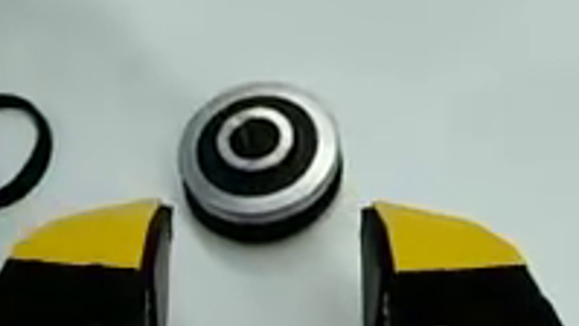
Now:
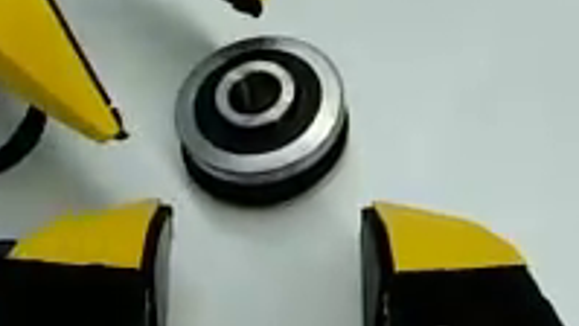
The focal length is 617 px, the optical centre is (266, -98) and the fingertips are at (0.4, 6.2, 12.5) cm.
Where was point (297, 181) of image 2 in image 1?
[294, 220]
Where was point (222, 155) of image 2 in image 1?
[223, 196]
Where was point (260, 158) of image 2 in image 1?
[259, 200]
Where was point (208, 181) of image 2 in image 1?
[209, 219]
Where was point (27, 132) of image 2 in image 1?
[33, 168]
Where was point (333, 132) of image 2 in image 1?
[328, 175]
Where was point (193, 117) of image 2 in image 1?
[195, 160]
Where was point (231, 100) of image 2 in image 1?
[232, 144]
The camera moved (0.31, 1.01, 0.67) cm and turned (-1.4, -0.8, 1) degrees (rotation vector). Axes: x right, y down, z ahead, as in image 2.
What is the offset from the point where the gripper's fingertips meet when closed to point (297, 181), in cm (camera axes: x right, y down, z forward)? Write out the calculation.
In image 1: (294, 220)
Lens distortion: too large to triangulate
Depth by eye ≈ 13.4 cm
Right of the camera ≈ 0.7 cm
Down from the camera ≈ 6.5 cm
Offset = (right, down, depth) - fingertips = (0.7, 6.5, 13.4) - (0.4, 6.2, 12.5) = (0.3, 0.3, 0.9) cm
If I closed now, would that point be between the fingertips? maybe
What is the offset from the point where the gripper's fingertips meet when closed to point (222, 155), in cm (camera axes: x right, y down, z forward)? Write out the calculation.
In image 1: (223, 196)
Lens distortion: too large to triangulate
Depth by eye ≈ 13.3 cm
Right of the camera ≈ -1.0 cm
Down from the camera ≈ 5.8 cm
Offset = (right, down, depth) - fingertips = (-1.0, 5.8, 13.3) - (0.4, 6.2, 12.5) = (-1.4, -0.4, 0.8) cm
If I closed now, would that point be between the fingertips? maybe
